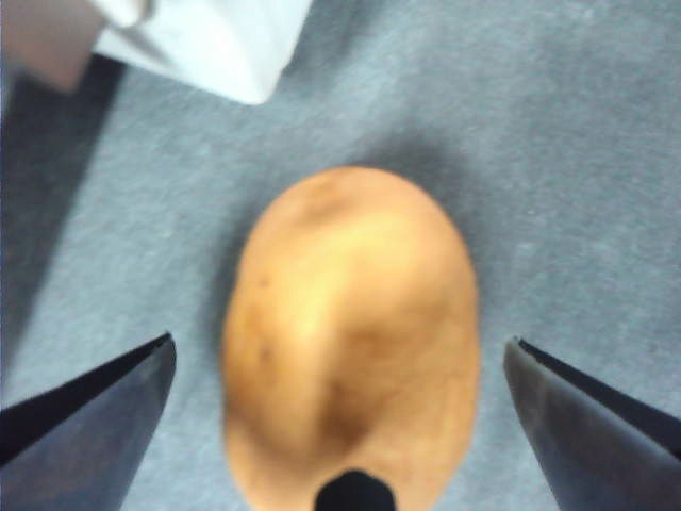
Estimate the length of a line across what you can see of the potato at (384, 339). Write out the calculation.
Real size ≈ 5.5 cm
Edges: (223, 339), (477, 339)
Size in pixels = 477 - 223 = 254 px
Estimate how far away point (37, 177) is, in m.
0.15
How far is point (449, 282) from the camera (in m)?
0.09
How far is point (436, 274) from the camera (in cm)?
9.2
